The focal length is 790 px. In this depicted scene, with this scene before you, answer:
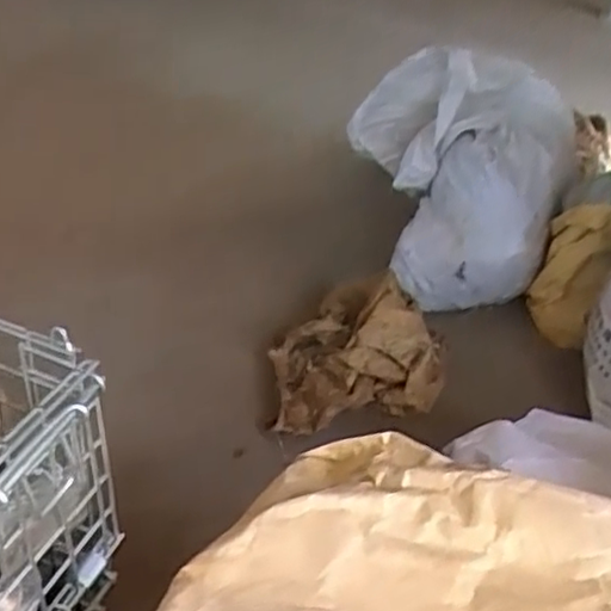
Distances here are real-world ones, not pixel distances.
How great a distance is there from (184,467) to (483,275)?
0.803m

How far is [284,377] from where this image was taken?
163.6 centimetres

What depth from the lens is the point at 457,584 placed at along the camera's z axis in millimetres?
774

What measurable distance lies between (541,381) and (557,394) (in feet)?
0.148

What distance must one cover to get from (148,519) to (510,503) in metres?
0.766

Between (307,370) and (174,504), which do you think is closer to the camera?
(174,504)

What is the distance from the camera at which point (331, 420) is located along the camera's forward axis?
1529mm

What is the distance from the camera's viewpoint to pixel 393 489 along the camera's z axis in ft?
2.826

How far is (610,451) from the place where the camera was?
1.230 m

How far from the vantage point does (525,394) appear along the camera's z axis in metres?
1.678

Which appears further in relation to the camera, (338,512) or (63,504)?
(338,512)

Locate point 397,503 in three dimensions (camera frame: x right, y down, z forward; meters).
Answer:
(0.098, 0.209, 0.834)

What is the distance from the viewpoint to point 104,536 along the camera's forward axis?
0.823 meters

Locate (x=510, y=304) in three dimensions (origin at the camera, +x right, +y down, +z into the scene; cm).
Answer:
(48.6, -0.1, 186.9)

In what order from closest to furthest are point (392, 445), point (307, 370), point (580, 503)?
point (580, 503) < point (392, 445) < point (307, 370)

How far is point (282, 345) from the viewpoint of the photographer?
1645 mm

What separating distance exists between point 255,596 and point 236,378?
4.538 ft

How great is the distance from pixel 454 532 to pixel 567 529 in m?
0.113

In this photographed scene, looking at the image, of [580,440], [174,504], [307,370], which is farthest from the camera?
[307,370]

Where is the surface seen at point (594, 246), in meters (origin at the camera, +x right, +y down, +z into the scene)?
(0.625, -0.128, 1.699)

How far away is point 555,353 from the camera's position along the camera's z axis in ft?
5.873

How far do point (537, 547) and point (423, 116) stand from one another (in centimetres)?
125.0
